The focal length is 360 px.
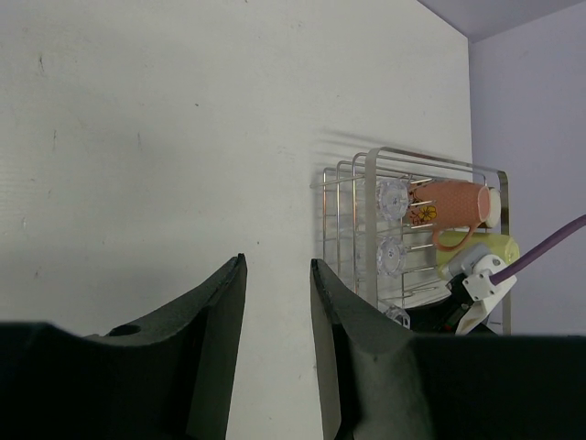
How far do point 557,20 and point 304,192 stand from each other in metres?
0.68

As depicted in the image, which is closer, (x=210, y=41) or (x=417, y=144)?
(x=210, y=41)

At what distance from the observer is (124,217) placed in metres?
0.31

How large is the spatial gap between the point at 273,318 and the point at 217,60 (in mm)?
289

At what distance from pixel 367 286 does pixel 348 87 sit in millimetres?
294

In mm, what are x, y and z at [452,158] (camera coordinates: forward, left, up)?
(730, -330, 131)

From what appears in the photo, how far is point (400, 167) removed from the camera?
1.959ft

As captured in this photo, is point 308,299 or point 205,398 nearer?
point 205,398

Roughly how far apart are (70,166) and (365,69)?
0.43m

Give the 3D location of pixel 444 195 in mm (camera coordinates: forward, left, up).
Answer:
(514, -220, 38)

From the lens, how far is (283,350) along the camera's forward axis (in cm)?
42.8

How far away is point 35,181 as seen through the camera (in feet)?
0.88

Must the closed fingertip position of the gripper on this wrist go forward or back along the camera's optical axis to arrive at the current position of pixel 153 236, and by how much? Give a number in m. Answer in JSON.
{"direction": "forward", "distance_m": 0.177}

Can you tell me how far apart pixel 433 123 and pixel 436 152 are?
56mm

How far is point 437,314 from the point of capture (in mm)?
381

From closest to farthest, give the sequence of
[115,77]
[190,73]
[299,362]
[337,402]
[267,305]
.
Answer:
[337,402] < [115,77] < [190,73] < [267,305] < [299,362]

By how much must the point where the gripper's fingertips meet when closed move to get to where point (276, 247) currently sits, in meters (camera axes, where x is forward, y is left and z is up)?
(0.272, 0.012, -0.012)

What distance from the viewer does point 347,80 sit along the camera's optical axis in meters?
0.51

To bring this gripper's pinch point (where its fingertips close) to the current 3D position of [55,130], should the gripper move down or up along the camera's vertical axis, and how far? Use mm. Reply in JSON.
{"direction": "up", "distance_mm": 89}

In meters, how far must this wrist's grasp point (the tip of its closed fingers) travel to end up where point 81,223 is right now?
0.22

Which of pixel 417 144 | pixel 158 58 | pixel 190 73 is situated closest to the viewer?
pixel 158 58

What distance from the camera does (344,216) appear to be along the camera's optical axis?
502mm

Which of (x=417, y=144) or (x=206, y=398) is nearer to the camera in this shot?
(x=206, y=398)

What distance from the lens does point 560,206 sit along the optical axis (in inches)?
28.13

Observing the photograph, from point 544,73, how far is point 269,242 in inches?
27.80

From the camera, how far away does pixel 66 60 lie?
0.28 m

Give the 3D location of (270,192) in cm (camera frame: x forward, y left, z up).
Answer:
(41.7, 2.4, 3.4)
